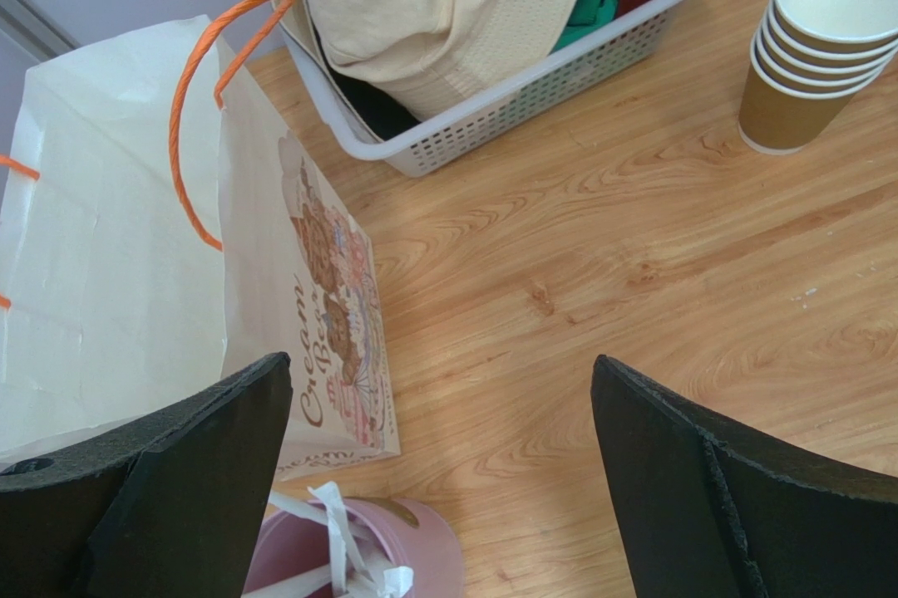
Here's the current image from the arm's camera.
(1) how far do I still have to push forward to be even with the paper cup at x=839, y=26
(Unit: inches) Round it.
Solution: 11 inches in the pointing direction.
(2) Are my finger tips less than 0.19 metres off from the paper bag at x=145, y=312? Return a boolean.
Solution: false
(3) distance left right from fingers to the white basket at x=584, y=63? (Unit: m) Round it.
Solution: I'd say 0.12 metres right.
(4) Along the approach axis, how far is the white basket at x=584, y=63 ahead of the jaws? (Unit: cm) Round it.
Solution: About 38 centimetres, forward only.
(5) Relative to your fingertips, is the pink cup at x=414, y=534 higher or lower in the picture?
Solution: In the picture, the pink cup at x=414, y=534 appears lower than the fingertips.
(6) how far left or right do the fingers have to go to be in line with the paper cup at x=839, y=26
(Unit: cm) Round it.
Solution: It comes to 25 centimetres right.
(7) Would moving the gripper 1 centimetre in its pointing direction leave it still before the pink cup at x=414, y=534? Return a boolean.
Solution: true
